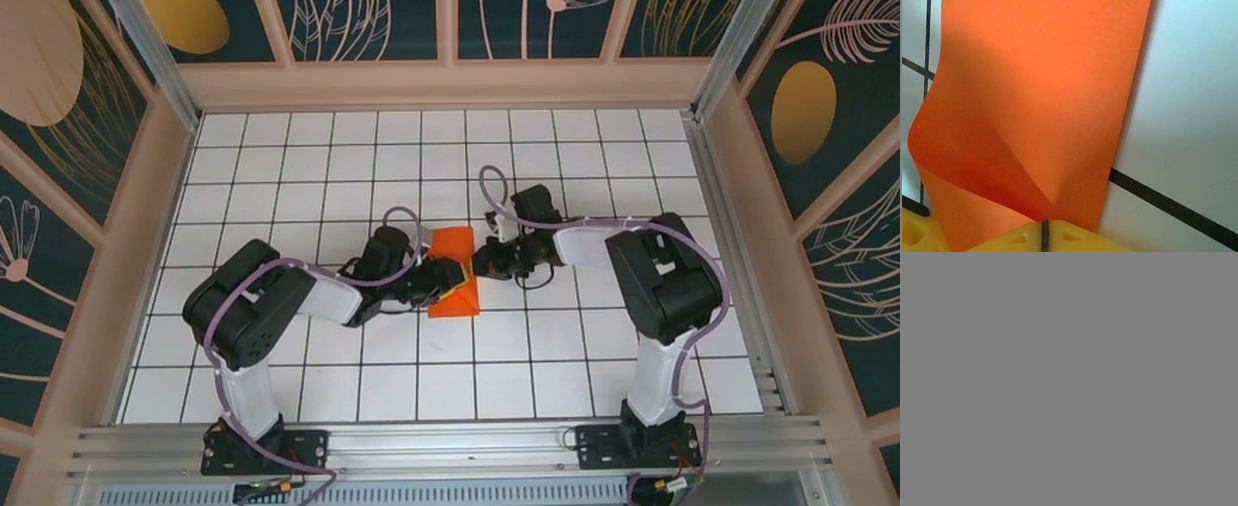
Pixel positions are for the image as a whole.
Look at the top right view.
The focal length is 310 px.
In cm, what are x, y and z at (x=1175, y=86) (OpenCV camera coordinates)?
(2.4, -0.9, 7.3)

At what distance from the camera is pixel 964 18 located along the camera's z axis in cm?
11.2

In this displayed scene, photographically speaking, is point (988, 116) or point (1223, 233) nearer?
point (1223, 233)

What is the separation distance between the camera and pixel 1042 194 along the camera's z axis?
0.10 meters

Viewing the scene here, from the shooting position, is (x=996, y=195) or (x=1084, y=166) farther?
(x=996, y=195)

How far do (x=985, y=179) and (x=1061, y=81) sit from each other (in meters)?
0.05

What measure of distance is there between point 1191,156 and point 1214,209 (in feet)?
0.04

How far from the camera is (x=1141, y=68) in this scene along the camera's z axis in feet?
0.25

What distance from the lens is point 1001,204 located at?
11.4 centimetres

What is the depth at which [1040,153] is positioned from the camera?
0.10m

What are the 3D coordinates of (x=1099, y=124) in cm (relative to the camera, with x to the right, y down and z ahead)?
(0.8, 0.0, 8.4)

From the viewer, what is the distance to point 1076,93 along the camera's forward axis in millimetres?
86

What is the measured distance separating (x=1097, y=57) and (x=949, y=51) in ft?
0.23

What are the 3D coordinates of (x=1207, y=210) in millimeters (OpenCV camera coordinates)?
(31, 19, 73)

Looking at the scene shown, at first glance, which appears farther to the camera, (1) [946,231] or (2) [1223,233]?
(1) [946,231]

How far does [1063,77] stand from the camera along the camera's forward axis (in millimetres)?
88

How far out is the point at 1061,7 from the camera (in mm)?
84

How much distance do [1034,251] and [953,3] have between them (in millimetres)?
97

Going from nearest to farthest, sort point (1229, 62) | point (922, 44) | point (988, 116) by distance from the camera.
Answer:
point (1229, 62)
point (988, 116)
point (922, 44)

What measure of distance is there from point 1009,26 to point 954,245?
0.08m

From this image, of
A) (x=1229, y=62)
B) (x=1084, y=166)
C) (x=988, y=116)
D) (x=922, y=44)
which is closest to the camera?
(x=1229, y=62)

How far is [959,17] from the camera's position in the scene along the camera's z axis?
0.11 metres
